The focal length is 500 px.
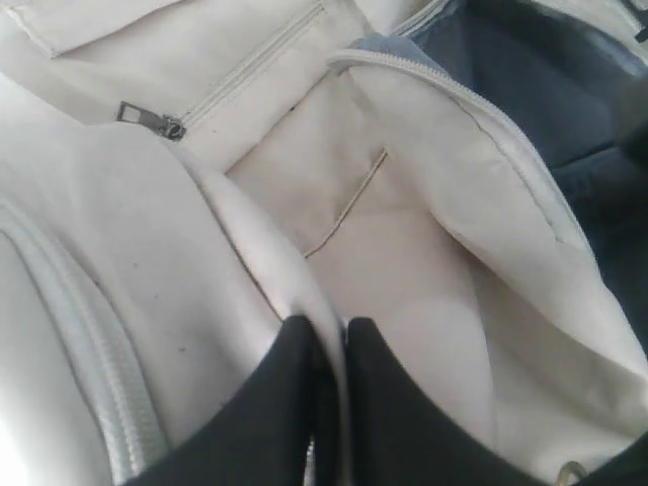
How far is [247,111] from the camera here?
0.283m

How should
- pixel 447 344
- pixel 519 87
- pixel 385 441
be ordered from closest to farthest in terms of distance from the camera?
pixel 385 441 < pixel 447 344 < pixel 519 87

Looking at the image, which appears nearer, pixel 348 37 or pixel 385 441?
pixel 385 441

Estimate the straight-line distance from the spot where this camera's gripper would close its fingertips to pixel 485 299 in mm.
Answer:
158

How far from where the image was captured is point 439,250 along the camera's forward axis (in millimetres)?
264

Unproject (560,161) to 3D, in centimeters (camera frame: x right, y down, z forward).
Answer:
(14.8, -3.7, 31.2)

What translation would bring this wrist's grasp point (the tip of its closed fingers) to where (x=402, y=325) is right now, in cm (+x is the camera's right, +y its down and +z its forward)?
(3.7, 1.9, 12.3)

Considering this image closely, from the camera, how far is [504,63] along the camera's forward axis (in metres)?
0.335

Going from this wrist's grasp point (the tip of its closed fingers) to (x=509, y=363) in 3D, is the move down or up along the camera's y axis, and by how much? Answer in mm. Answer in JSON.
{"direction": "down", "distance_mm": 37}

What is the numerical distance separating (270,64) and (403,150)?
95 millimetres

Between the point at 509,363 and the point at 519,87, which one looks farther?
the point at 519,87

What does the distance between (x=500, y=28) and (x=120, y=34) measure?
0.241 m

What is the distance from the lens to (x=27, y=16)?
0.268 meters

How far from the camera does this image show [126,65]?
278 millimetres

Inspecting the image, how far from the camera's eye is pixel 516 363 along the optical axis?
0.239 metres

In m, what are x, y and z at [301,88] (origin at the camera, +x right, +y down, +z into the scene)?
(-0.012, -0.078, 0.295)

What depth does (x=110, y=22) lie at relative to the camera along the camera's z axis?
27.8cm

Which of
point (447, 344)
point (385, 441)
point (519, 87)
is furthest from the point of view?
point (519, 87)

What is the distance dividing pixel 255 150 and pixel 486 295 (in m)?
0.147

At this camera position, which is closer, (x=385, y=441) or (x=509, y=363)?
(x=385, y=441)

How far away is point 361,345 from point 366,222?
17.9 centimetres

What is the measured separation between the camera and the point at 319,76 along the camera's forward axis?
30.1 centimetres

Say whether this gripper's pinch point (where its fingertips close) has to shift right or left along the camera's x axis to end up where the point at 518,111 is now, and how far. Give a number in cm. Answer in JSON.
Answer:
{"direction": "right", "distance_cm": 12.6}

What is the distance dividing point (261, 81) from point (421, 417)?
24.7cm

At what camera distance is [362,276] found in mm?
259

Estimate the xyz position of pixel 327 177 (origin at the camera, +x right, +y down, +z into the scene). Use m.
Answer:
(0.003, -0.025, 0.283)

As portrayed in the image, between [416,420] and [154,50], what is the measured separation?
267 mm
